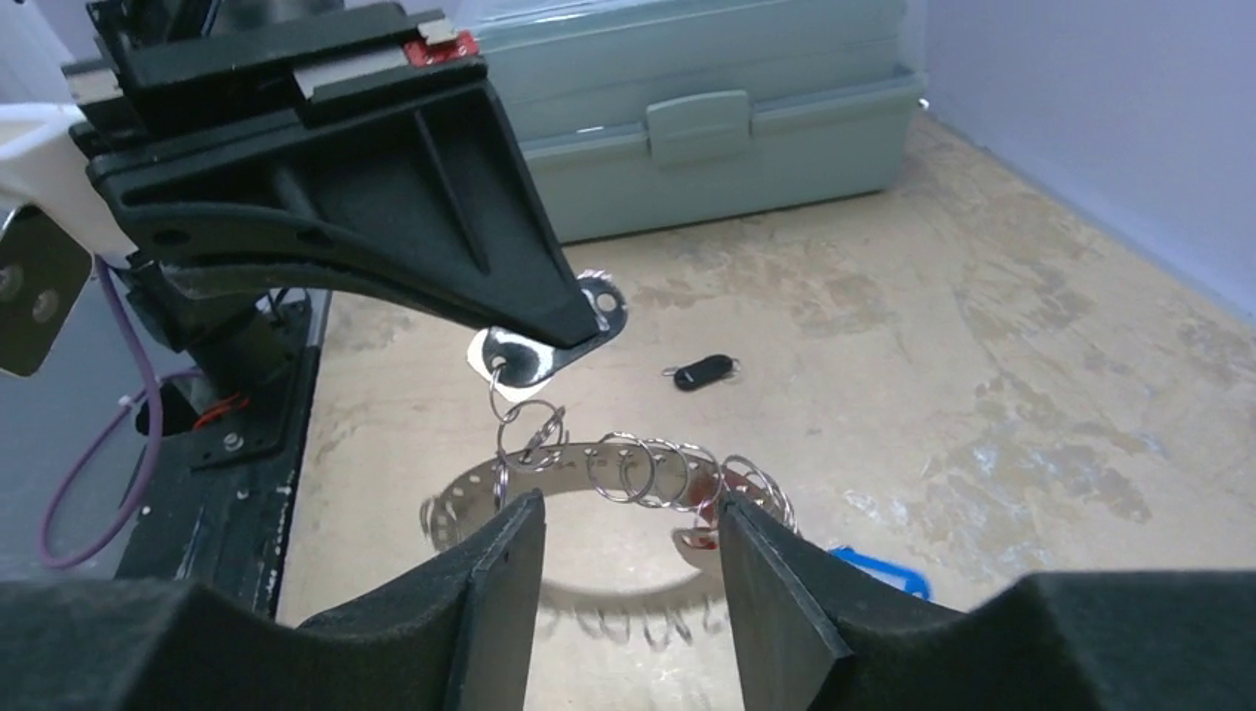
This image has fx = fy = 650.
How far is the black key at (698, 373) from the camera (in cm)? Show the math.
Actual span ≈ 5.2 cm
Opposite edges: (673, 382), (736, 362)
Span in pixels = √((736 − 673)² + (382 − 362)²) = 66 px
Distance = focal length × actual span ÷ span in pixels = 650 × 5.2 ÷ 66 = 51.2 cm
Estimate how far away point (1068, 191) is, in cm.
61.6
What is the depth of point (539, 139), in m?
0.58
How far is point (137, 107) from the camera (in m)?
0.14
